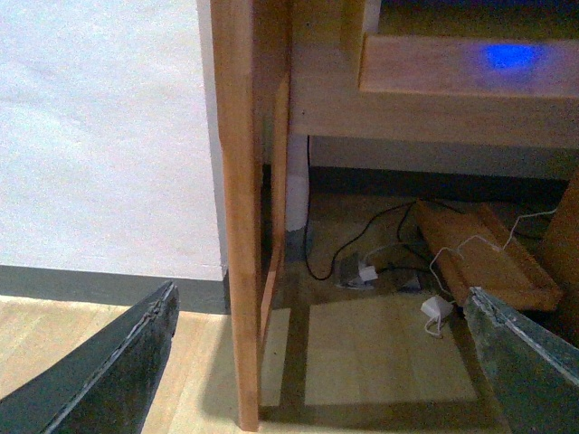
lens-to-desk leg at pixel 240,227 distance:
0.42 meters
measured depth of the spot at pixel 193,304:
0.88 meters
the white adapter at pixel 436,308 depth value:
0.96 meters
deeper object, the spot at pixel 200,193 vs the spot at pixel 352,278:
the spot at pixel 352,278
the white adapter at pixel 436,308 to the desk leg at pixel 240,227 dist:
0.74 meters
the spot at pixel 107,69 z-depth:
0.61 meters
